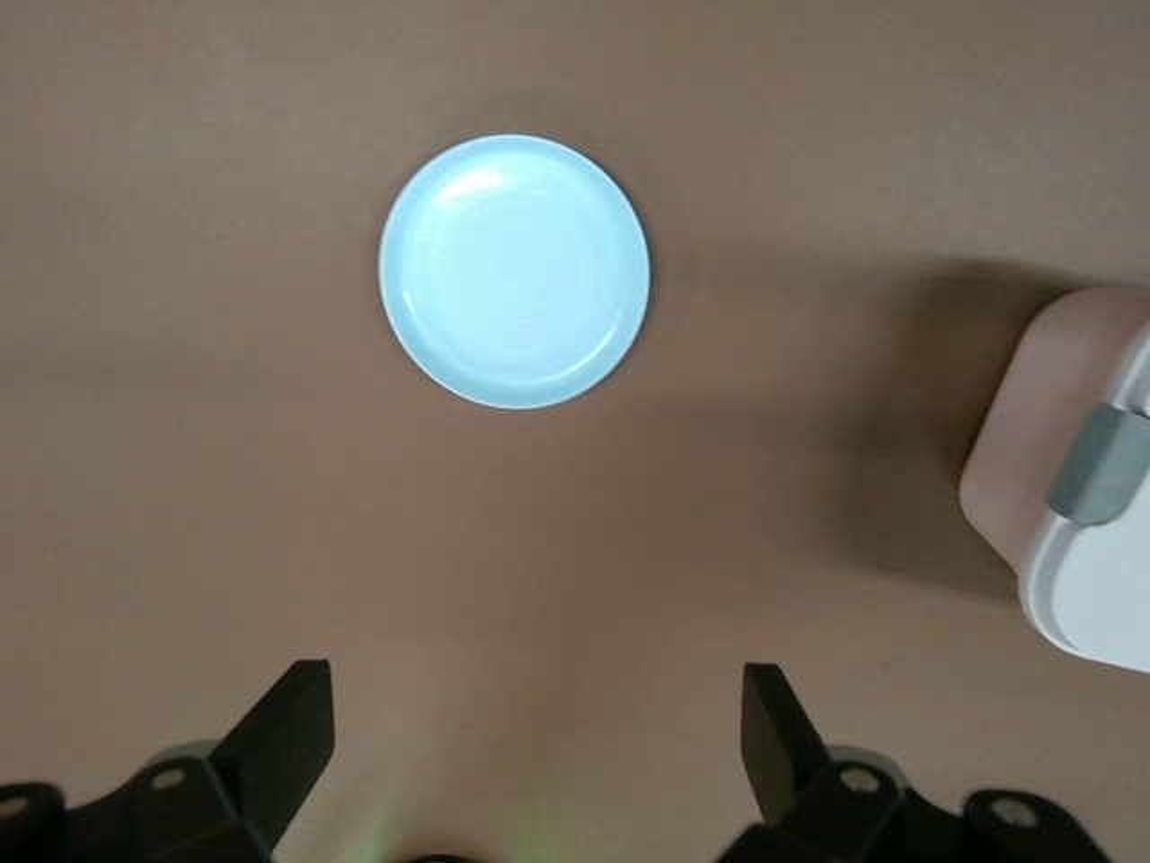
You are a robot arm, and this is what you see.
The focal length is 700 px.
1. Width across the light blue plate, please. Answer in centimetres.
About 18.8cm across.
2. hey which is further back, the pale rectangular box or the light blue plate
Farther: the light blue plate
3. I need the actual distance from the pale rectangular box at (1079,488) to the light blue plate at (516,270), not the on-screen one. Answer in centimetres.
I'd say 37.0cm.
